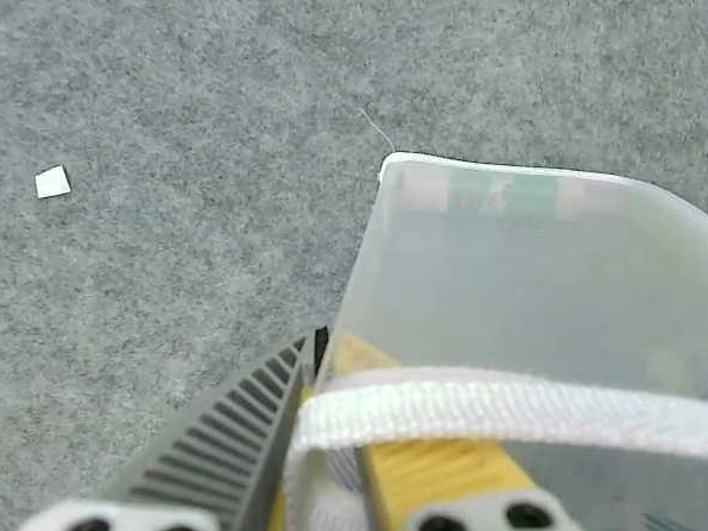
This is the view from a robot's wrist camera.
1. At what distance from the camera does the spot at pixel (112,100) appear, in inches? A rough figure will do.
10 in
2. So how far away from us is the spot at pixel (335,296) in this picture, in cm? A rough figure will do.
27 cm
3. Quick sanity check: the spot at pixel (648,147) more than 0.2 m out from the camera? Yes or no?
yes
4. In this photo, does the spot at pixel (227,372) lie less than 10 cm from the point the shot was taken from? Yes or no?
no
